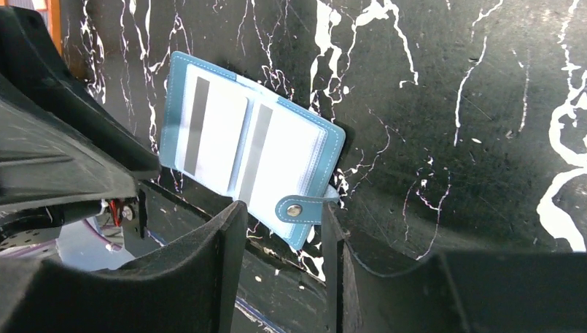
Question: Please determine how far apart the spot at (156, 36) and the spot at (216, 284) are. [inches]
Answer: Around 11.0 in.

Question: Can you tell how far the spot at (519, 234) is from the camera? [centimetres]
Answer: Around 15.9 cm.

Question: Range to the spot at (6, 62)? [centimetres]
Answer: Around 18.3 cm.

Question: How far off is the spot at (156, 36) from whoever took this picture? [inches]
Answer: Around 11.7 in.

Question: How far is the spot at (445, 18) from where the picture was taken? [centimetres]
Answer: Around 15.7 cm.

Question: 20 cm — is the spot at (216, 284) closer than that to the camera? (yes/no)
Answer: Yes.

